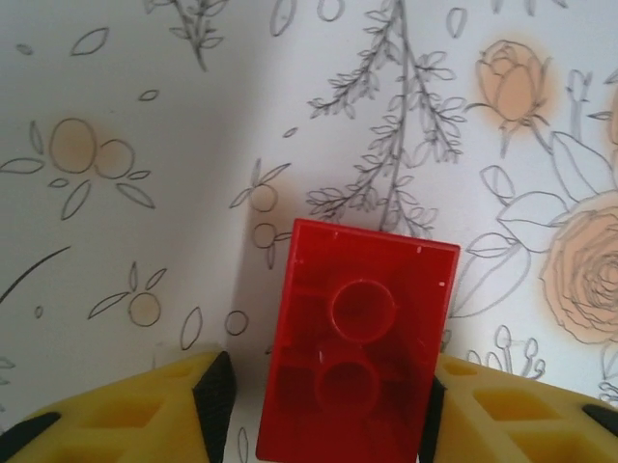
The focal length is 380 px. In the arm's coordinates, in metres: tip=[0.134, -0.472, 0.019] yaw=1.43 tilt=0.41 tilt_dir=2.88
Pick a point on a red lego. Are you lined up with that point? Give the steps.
Red lego: pixel (357, 347)
Going straight down, the gripper lands at: (319, 369)
Gap right in the picture ≈ 0.006 m
Gap up in the picture ≈ 0.012 m
Picture right, in the arm's axes = (cos(yaw), sin(yaw)) = (cos(1.43), sin(1.43)) = (0.140, 0.990)
Picture up, in the arm's axes = (-sin(yaw), cos(yaw)) = (-0.990, 0.140)
Move = gap right * picture right + gap up * picture up = 0.006 * (0.140, 0.990) + 0.012 * (-0.990, 0.140) = (-0.011, 0.008) m
Goal = tip + move = (0.134, -0.472) + (-0.011, 0.008) = (0.123, -0.464) m
Length of the move = sqrt((-0.011)^2 + 0.008^2) = 0.014 m
Lined up (within 0.02 m)? 0.014 < 0.02, so yes
